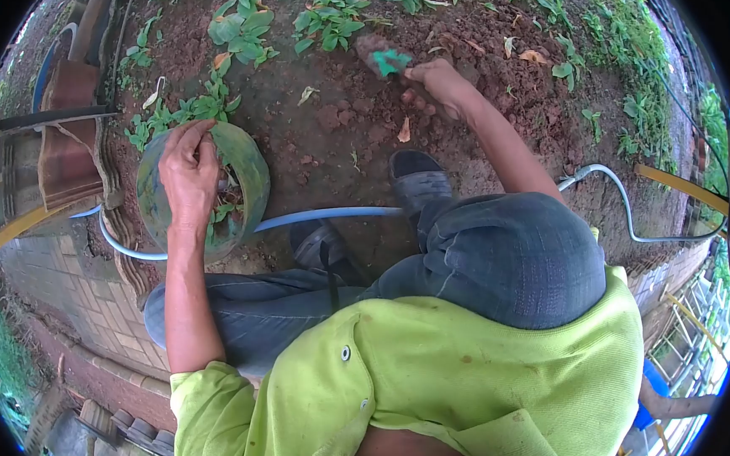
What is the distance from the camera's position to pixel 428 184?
0.451m

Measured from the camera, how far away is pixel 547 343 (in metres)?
0.100

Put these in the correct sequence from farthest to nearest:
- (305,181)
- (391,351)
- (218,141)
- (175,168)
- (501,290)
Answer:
(305,181), (218,141), (175,168), (391,351), (501,290)

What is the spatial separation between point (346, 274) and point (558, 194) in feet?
1.306

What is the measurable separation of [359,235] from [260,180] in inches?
9.48

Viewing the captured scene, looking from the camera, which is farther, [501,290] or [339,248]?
[339,248]

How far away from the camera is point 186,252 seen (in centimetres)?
23.0

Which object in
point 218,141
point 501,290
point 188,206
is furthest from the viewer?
point 218,141

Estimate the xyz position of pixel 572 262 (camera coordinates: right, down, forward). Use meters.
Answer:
(0.109, 0.017, 0.101)

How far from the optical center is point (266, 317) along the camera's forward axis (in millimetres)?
318

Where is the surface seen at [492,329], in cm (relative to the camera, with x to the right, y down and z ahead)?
(6.9, 5.3, 11.8)

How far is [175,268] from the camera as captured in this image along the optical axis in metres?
0.226

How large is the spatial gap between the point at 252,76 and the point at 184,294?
39.6cm

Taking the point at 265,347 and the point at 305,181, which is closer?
the point at 265,347

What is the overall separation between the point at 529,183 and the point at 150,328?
53.7cm

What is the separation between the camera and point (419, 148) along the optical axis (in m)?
0.465

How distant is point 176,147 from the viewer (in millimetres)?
207

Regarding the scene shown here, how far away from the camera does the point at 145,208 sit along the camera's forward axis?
1.096 ft

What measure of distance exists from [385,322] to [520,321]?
0.108 metres

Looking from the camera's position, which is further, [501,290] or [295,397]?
[295,397]

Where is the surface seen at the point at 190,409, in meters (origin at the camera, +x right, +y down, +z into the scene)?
(-0.176, 0.184, 0.167)

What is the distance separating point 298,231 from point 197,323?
0.965ft

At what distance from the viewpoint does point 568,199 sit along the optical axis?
53.1cm
